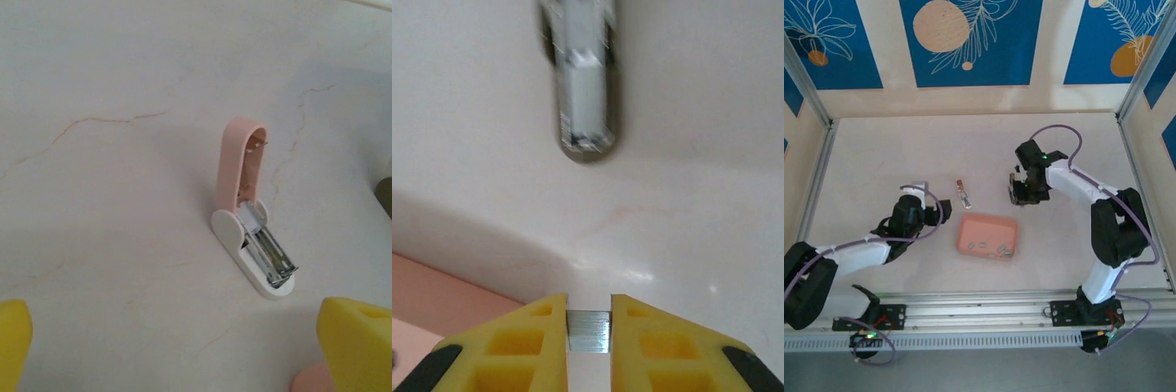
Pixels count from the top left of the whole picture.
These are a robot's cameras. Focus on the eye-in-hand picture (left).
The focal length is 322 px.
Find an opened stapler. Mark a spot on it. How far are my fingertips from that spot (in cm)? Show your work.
Where the fingertips would meet: at (174, 314), depth ~ 9.4 cm
Opened stapler: at (254, 245), depth ~ 19.6 cm
Forward = object depth - fingertip depth = 19.6 - 9.4 = 10.2 cm
Right of the fingertips ~ 5.1 cm
Down from the fingertips ~ -0.4 cm
Straight-line distance = sqrt(forward**2 + right**2 + down**2) = sqrt(10.2**2 + 5.1**2 + (-0.4)**2) = 11.4 cm
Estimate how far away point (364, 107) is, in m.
0.358
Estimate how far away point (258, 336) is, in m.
0.184
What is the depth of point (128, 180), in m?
0.213
